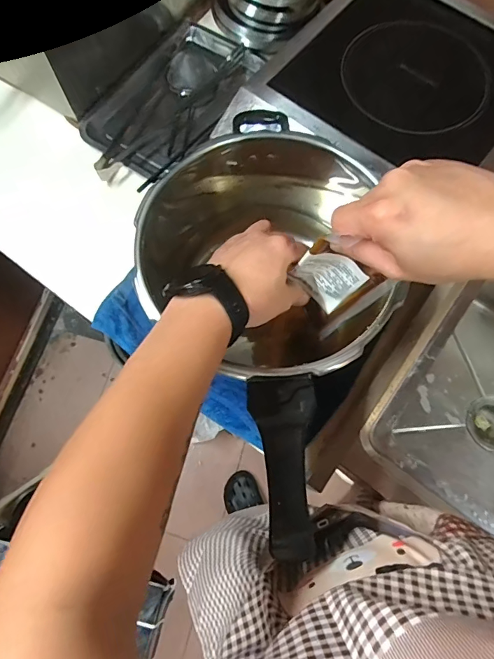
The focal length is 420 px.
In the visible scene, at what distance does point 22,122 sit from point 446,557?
2.746 feet

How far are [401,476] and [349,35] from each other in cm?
71.2

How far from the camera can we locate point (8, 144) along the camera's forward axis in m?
0.690

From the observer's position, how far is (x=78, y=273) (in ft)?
2.057

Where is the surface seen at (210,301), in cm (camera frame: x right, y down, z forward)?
(-2.8, -2.2, 32.9)

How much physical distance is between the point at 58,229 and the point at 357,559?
593mm

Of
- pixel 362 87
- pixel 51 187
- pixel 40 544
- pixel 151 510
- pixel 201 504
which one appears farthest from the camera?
pixel 201 504

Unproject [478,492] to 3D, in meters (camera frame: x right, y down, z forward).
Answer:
(0.449, 0.317, 0.820)

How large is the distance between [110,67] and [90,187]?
22.6 cm

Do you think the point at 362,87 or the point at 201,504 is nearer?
the point at 362,87

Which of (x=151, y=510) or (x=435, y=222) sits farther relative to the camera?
(x=435, y=222)

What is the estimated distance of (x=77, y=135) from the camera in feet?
2.264

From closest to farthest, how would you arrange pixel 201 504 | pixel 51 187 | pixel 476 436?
pixel 51 187, pixel 476 436, pixel 201 504

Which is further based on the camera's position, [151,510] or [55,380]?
[55,380]

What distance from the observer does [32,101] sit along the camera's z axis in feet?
2.346

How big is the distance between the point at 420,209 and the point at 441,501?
1.469 feet

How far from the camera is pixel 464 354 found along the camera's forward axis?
36.19 inches

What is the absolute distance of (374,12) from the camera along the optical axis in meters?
0.693

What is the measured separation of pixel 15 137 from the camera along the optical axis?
69.5 cm

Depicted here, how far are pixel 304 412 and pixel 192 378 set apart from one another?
136 millimetres

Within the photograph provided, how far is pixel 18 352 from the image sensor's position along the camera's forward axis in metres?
1.299

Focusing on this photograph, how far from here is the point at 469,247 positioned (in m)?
0.253

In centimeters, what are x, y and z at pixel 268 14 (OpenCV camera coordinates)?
(3.6, -53.6, 71.8)
